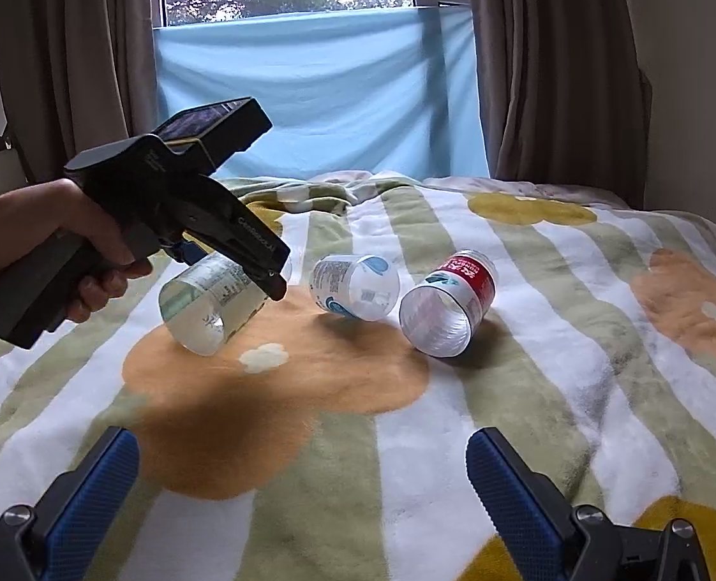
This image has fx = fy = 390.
**Report the depth value at the spot at pixel <65, 347>. Use centimetres. Leave out the unit.**
34.5

**Guess how far the spot at pixel <529, 312> is from the lens. Use centimetres. Leave out the unit.**
39.2

**Between the spot at pixel <334, 270> and the spot at pixel <304, 36>, what's closest to the camera?**
spot at pixel <334, 270>

